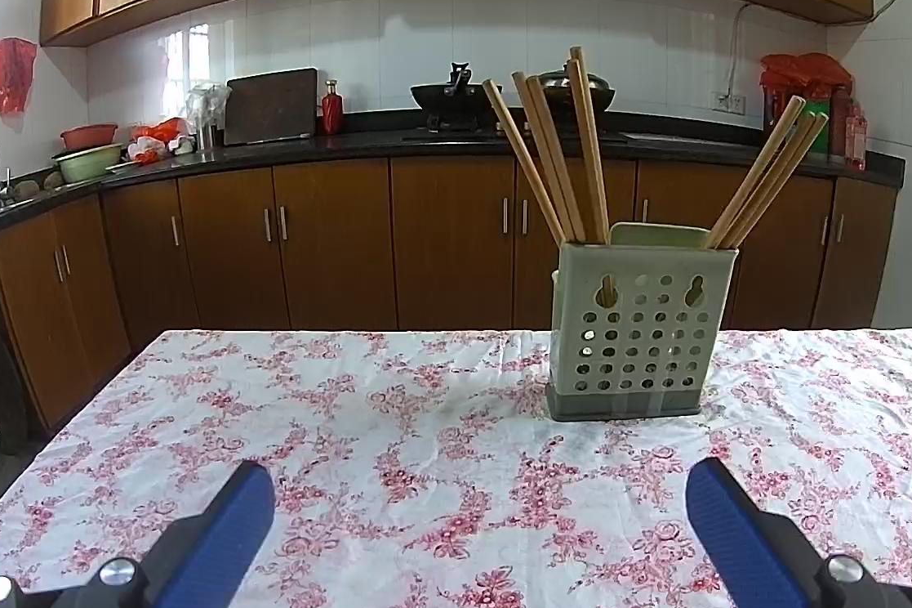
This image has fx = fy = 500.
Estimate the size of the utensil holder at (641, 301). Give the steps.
Real size ~ 15.5 cm
Edges: (635, 418), (648, 223)
Apparent size = sqrt((648 - 635)**2 + (418 - 223)**2) = 195 px
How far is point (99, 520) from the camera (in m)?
0.247
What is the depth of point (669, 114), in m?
1.871
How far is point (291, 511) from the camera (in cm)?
28.5
